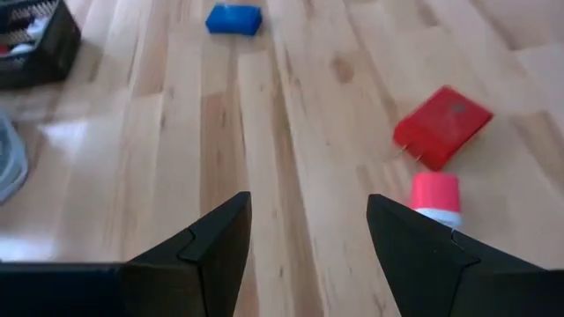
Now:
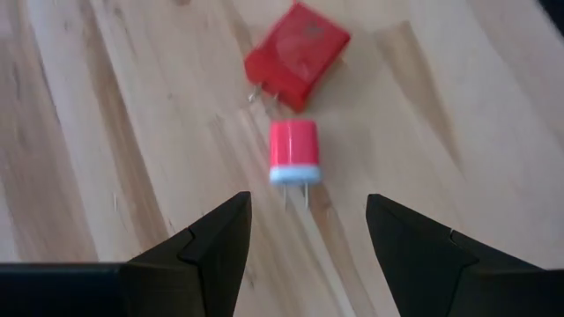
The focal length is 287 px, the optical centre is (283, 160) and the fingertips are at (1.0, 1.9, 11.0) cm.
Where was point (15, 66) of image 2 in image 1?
[224, 111]
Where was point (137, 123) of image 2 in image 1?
[300, 159]
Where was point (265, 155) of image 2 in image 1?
[404, 200]
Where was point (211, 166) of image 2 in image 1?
[356, 202]
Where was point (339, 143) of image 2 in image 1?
[476, 204]
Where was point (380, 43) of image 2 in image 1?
[517, 126]
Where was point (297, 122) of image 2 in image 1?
[441, 175]
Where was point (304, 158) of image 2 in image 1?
[447, 205]
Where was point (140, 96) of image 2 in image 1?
[305, 141]
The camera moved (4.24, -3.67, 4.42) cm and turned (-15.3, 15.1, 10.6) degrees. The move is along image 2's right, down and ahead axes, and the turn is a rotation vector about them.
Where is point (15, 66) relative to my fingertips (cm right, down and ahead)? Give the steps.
Same point in image 1: (224, 111)
Lens distortion: small
Without the rotation = (224, 111) rotated by (15.3, -15.1, -10.6) degrees = (111, 39)
Shift in x = 111 − 15 = 96 px
Pixels from centre = 111 − 283 = -172 px
Depth = (focal length × move right − pixels from centre × move ahead) / shift = (287 × 4.24 − (-172) × 4.42) / 96 = (1216.88 − (-760.24)) / 96 = 1977.12 / 96 = 20.6 cm
Right of the camera ≈ -19.5 cm
Down from the camera ≈ -6.9 cm
From the fingertips = (right, down, depth) − fingertips = (-19.5, -6.9, 20.6) − (1.0, 1.9, 11.0) = (-20.5, -8.8, 9.6) cm
Between the fingers? no
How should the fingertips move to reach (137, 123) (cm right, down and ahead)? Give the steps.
Same point in image 1: (300, 159)
Lens distortion: small
Without the rotation = (300, 159) rotated by (15.3, -15.1, -10.6) degrees = (215, 84)
Shift in x = 215 − 137 = 78 px
Pixels from centre = 215 − 283 = -68 px
Depth = (focal length × move right − pixels from centre × move ahead) / shift = (287 × 4.24 − (-68) × 4.42) / 78 = (1216.88 − (-300.56)) / 78 = 1517.44 / 78 = 19.5 cm
Right of the camera ≈ -10.1 cm
Down from the camera ≈ -2.5 cm
From the fingertips = (right, down, depth) − fingertips = (-10.1, -2.5, 19.5) − (1.0, 1.9, 11.0) = (-11.1, -4.4, 8.5) cm
Between the fingers? no
